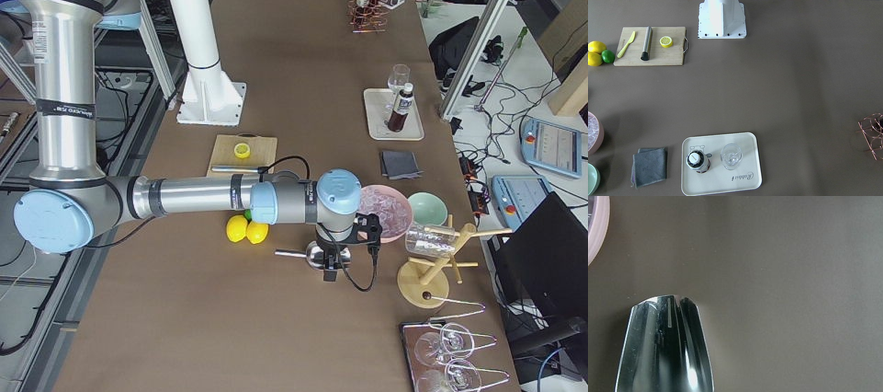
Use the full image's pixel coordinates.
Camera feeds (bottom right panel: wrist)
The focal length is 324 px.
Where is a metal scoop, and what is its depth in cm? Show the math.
Position in the image: (665, 375)
Opposite edges: (617, 371), (714, 386)
Span in the image = sqrt((714 - 617)^2 + (386 - 371)^2) = 98 px
Real span ≈ 9.7 cm
Distance from the camera = focal length * real span / span in the image = 324 * 9.7 / 98 = 32.1 cm
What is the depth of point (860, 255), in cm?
35.0
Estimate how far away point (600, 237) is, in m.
0.30
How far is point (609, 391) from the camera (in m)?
0.36
